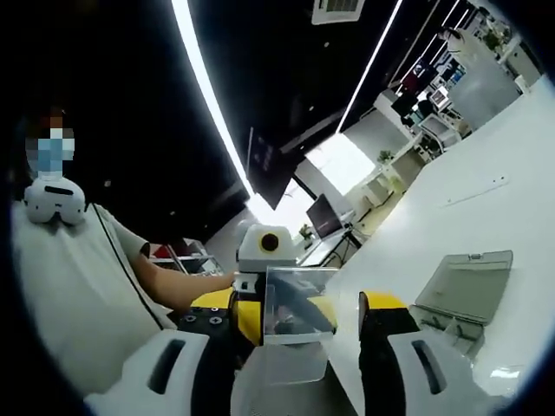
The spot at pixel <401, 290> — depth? I'd estimate 35.1 centimeters.
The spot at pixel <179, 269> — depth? I'd estimate 183.7 centimeters.
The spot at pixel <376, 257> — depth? I'd estimate 63.4 centimeters.
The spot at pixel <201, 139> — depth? I'd estimate 230.5 centimeters.
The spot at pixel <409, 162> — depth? I'd estimate 324.4 centimeters.
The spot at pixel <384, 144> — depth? I'd estimate 488.2 centimeters.
